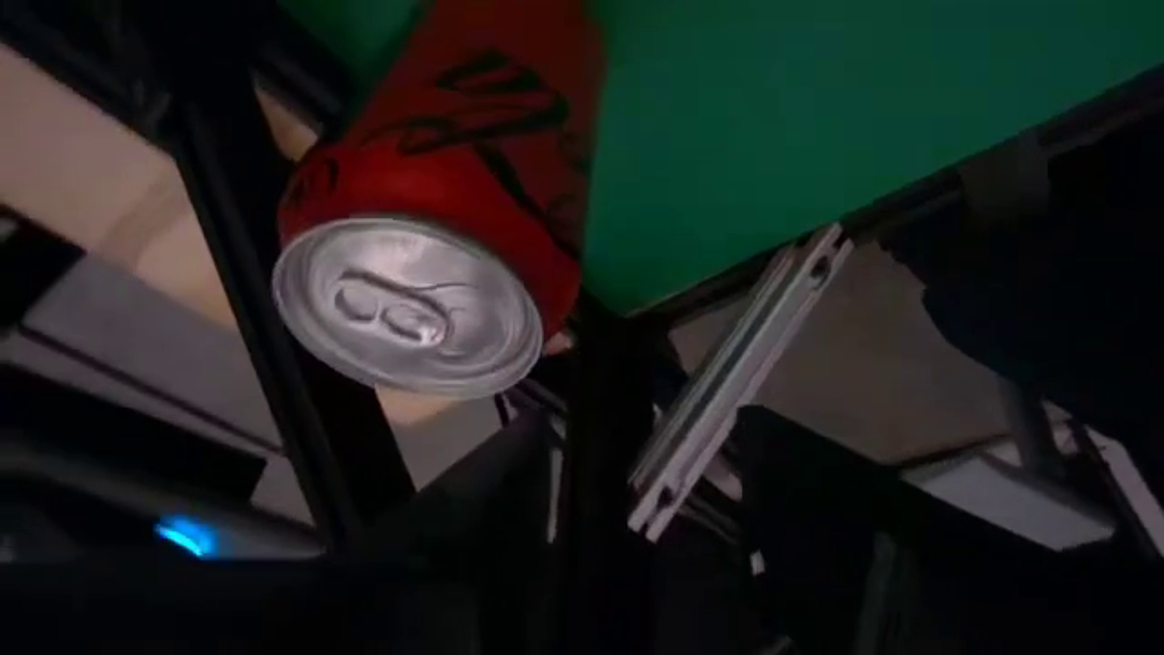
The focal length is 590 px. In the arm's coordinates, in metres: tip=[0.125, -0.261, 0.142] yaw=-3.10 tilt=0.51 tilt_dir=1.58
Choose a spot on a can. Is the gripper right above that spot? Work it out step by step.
Can: at (426, 282)
Where the gripper would land: (624, 78)
Offset right in the picture: about -0.040 m
Offset up in the picture: about 0.017 m (measured in the arm's xy plane; from this camera angle, the point appears below the landing spot)
Picture right, in the arm's axes = (cos(yaw), sin(yaw)) = (cos(-3.10), sin(-3.10)) = (-0.999, -0.042)
Picture up, in the arm's axes = (-sin(yaw), cos(yaw)) = (0.042, -0.999)
Move = offset right * picture right + offset up * picture up = -0.040 * (-0.999, -0.042) + 0.017 * (0.042, -0.999) = (0.041, -0.015) m
Goal = tip + move = (0.125, -0.261) + (0.041, -0.015) = (0.166, -0.276) m
Distance to move = sqrt(0.041^2 + (-0.015)^2) = 0.044 m
Lined up (within 0.02 m)? 0.044 >= 0.02, so no
